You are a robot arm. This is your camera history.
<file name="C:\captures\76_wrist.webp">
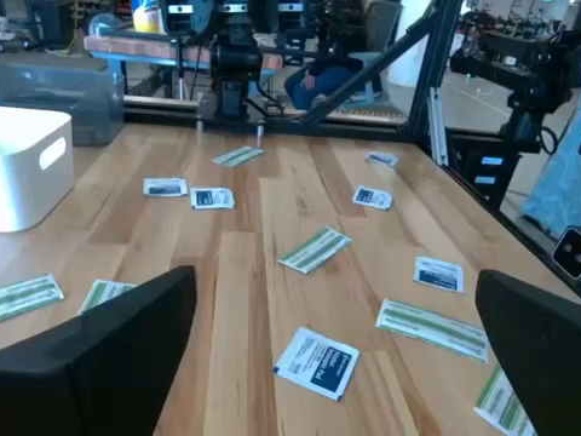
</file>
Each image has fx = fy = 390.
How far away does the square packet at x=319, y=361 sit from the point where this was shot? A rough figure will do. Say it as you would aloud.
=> Two hundred eighty-three millimetres.
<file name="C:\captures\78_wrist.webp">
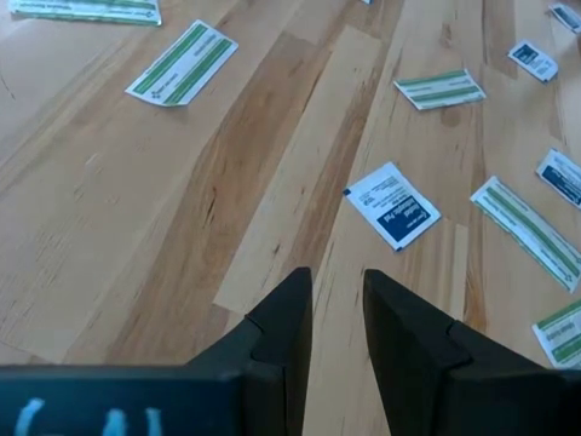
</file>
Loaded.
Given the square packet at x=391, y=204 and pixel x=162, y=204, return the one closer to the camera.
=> Pixel x=162, y=204.
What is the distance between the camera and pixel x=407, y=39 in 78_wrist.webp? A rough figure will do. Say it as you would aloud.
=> Three hundred sixty-one millimetres.
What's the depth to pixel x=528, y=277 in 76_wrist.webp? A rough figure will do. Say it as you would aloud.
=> Four hundred millimetres.
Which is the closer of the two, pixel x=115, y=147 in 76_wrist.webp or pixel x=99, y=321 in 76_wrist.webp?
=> Pixel x=99, y=321 in 76_wrist.webp.
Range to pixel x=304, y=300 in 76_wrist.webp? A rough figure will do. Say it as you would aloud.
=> Three hundred thirty-nine millimetres.
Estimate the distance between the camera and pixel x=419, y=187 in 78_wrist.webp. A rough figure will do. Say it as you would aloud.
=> Two hundred sixty-three millimetres.
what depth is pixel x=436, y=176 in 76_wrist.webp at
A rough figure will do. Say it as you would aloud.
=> Six hundred thirty-three millimetres.
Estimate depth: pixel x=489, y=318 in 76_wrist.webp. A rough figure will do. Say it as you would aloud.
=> Ninety-eight millimetres.
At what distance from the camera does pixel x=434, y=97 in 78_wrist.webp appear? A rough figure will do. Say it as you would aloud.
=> Three hundred twenty-three millimetres.
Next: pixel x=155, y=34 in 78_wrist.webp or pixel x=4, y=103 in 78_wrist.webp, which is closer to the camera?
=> Pixel x=4, y=103 in 78_wrist.webp.
